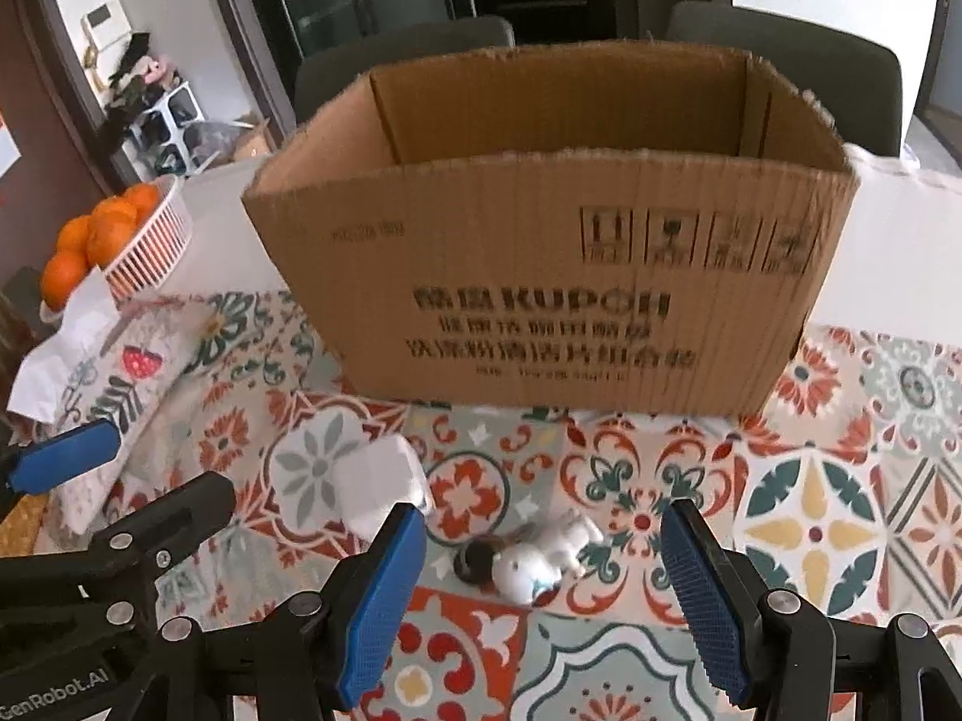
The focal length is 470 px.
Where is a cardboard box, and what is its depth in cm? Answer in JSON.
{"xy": [595, 223], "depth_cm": 14.8}
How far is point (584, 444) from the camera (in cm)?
24.7
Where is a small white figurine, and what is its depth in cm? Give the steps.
Pixel: (532, 568)
Edge pixels: (496, 588), (600, 531)
Size in pixels = √((600 − 496)² + (588 − 531)²) = 119 px
True size ≈ 5.2 cm
Distance from the camera = focal length × true size ÷ size in pixels = 470 × 5.2 ÷ 119 = 20.5 cm
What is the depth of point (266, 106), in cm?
127.8
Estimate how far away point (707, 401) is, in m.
0.23
